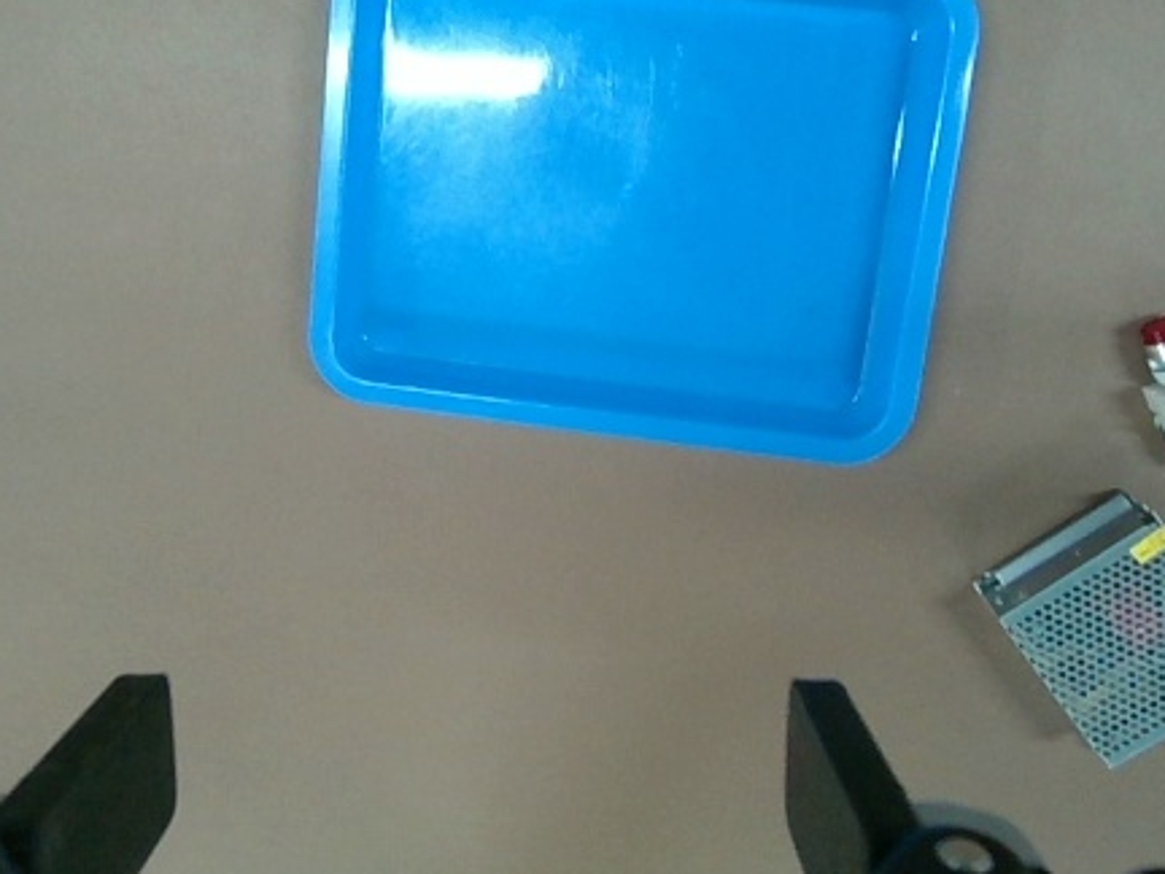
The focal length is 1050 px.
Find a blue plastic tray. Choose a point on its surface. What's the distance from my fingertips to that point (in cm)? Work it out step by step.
Where the fingertips would meet: pixel (479, 738), depth: about 16.4 cm
Blue plastic tray: pixel (640, 168), depth: about 58.0 cm
Forward = object depth - fingertip depth = 58.0 - 16.4 = 41.6 cm
Right of the fingertips: about 6.3 cm
Down from the fingertips: about -15.9 cm
Distance = sqrt(forward^2 + right^2 + down^2) = sqrt(41.6^2 + 6.3^2 + (-15.9)^2) = 45.0 cm
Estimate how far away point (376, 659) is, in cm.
64.5
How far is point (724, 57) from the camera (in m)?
0.565
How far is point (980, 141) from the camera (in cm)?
56.2
